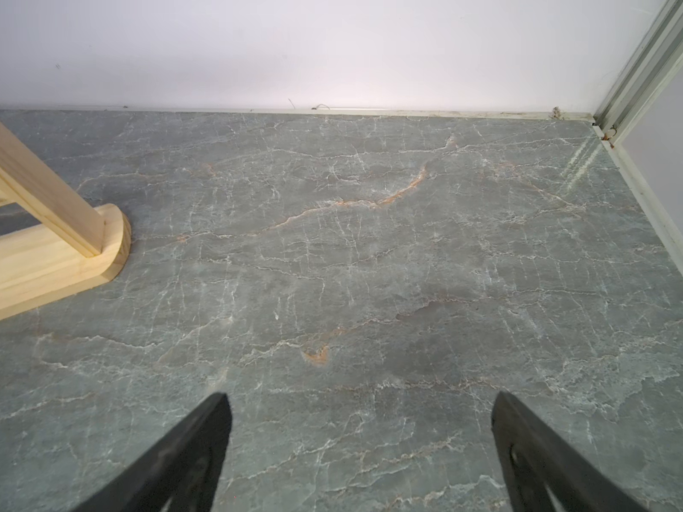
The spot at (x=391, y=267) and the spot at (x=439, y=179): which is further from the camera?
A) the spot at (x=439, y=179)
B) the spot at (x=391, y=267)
A)
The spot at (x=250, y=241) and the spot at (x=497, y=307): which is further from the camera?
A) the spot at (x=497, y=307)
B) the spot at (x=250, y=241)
B)
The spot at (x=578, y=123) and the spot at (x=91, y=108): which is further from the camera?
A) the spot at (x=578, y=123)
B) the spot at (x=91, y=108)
B)
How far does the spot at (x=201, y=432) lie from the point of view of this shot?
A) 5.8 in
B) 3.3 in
B)
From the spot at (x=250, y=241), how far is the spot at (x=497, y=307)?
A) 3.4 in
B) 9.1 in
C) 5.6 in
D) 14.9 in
B)
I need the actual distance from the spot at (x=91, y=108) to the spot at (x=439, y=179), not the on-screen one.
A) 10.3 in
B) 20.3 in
B)
